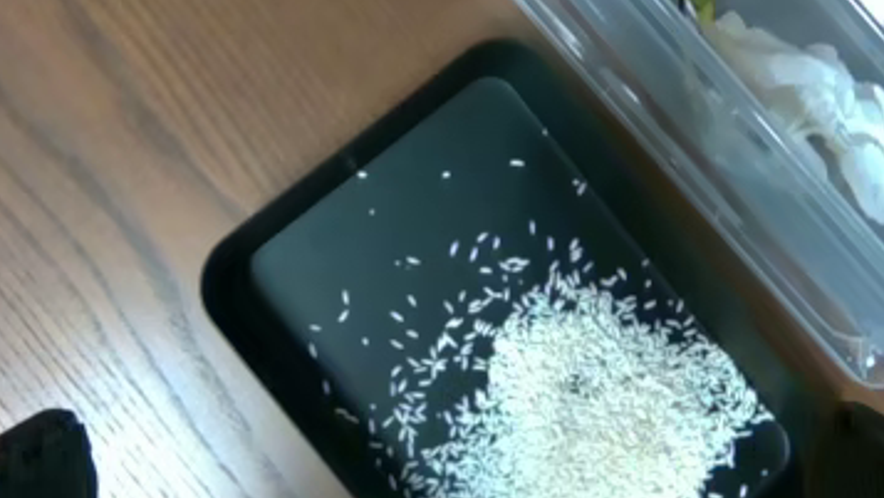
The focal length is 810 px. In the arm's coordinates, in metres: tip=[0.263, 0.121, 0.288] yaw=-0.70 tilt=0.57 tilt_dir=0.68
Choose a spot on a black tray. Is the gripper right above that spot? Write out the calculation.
Black tray: at (491, 159)
Going straight down, the gripper lands at: (366, 299)
Error right in the picture ≈ 0.061 m
Error up in the picture ≈ 0.069 m
Picture right, in the arm's axes = (cos(yaw), sin(yaw)) = (cos(-0.70), sin(-0.70)) = (0.765, -0.644)
Picture up, in the arm's axes = (-sin(yaw), cos(yaw)) = (0.644, 0.765)
Move = error right · picture right + error up · picture up = 0.061 · (0.765, -0.644) + 0.069 · (0.644, 0.765) = (0.091, 0.014) m
Goal = tip + move = (0.263, 0.121) + (0.091, 0.014) = (0.354, 0.135) m
Distance to move = √(0.091² + 0.014²) = 0.092 m
Lined up (within 0.02 m)? 0.092 ≥ 0.02, so no
